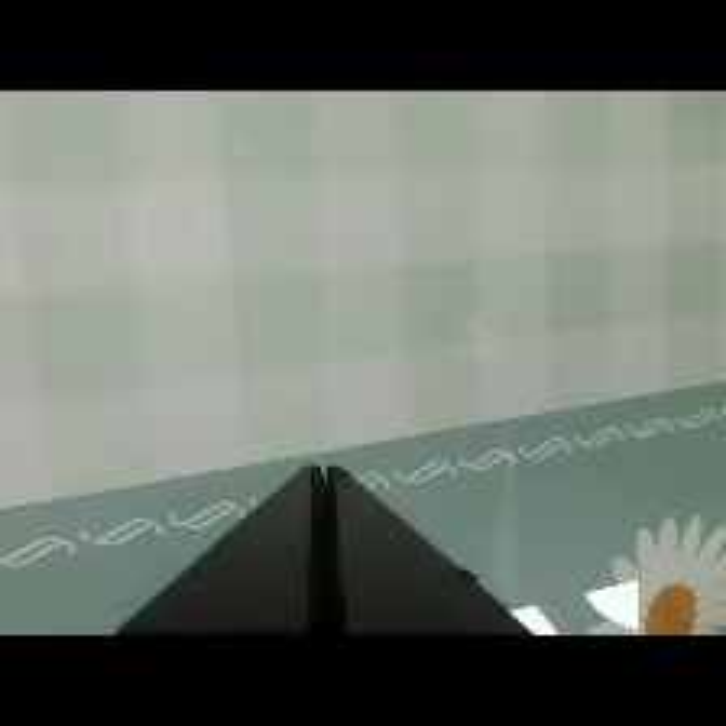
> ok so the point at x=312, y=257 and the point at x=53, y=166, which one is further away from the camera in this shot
The more distant is the point at x=312, y=257.
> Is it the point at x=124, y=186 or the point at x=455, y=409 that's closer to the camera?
The point at x=124, y=186, I think.
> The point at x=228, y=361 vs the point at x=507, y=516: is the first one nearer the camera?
yes
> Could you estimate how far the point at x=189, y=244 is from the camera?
Roughly 304 mm from the viewpoint.
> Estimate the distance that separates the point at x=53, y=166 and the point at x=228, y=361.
Best guess: 98 mm.
